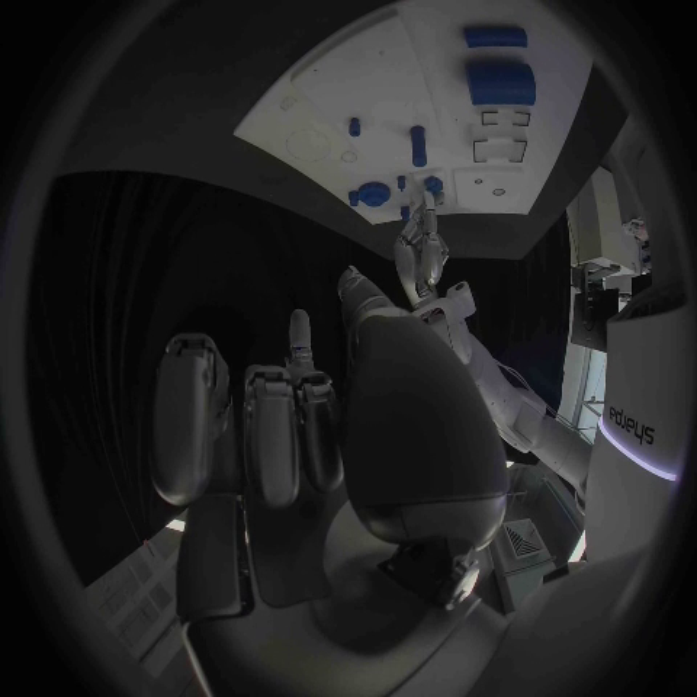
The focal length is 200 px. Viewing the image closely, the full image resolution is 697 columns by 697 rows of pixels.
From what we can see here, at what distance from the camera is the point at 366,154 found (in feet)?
0.757

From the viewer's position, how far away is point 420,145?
0.162m

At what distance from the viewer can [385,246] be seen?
2.206 ft

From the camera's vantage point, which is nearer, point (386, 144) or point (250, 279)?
point (386, 144)

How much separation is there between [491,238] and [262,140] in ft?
1.981

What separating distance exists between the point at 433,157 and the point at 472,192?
111 millimetres

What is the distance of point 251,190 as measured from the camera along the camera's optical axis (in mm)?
314

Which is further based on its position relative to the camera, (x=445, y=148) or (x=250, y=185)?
(x=250, y=185)

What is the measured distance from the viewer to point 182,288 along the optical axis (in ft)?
1.698

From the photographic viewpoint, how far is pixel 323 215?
447mm

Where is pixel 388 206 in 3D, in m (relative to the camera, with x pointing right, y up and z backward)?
(0.099, 0.251, -0.388)

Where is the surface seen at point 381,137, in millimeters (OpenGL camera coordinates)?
(45, 204, -182)

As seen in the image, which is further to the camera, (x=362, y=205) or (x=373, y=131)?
(x=362, y=205)

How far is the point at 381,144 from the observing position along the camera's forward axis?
19.4cm

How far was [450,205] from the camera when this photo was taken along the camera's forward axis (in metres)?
0.330

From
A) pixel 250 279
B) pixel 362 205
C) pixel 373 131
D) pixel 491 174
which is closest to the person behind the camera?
pixel 373 131

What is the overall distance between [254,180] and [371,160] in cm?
20.8

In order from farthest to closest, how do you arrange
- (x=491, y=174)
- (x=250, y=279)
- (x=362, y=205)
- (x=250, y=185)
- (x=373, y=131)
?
1. (x=250, y=279)
2. (x=362, y=205)
3. (x=250, y=185)
4. (x=491, y=174)
5. (x=373, y=131)

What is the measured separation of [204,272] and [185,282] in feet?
0.246

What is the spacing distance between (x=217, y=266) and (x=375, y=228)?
55.4 centimetres

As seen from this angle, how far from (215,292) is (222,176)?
1.451 ft

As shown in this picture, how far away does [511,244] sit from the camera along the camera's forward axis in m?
0.440

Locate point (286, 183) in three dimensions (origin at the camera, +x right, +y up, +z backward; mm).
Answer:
(-107, 244, -307)
